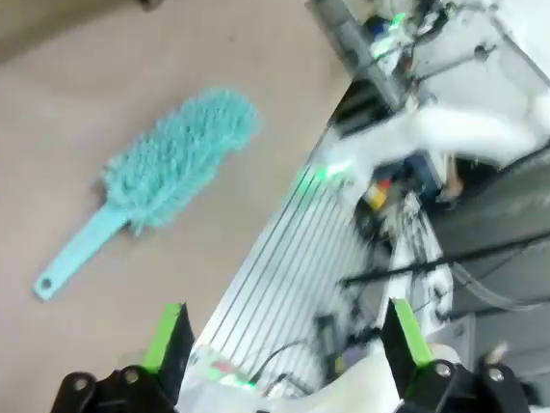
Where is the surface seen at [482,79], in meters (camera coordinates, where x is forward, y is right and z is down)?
(2.660, 1.883, -1.173)

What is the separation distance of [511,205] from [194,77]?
3637 mm

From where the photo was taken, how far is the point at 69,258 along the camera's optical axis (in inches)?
13.15

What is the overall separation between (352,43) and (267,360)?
1.731 m

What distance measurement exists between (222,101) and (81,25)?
254 millimetres

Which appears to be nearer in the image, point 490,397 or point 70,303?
point 490,397

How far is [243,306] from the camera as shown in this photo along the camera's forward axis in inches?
27.70

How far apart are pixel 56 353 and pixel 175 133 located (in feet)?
1.025

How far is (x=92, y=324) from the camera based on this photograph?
347 millimetres

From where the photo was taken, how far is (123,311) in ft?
1.252

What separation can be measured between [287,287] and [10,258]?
0.629m

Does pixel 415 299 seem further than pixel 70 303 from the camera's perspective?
Yes

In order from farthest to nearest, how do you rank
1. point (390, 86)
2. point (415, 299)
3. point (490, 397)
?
point (390, 86), point (415, 299), point (490, 397)

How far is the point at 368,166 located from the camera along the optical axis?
101.2cm

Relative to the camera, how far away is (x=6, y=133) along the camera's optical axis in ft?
1.029

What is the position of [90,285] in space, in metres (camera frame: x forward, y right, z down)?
(0.358, -0.214, 0.089)

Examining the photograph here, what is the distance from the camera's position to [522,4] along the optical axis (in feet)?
6.995

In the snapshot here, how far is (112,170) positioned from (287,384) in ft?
1.960

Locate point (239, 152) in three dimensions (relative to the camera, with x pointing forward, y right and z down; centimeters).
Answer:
(60.4, -6.2, -9.3)

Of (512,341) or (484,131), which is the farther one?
(512,341)

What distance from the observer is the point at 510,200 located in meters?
3.134

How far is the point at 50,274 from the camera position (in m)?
0.315

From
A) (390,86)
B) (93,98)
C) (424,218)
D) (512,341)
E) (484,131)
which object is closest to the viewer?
(93,98)
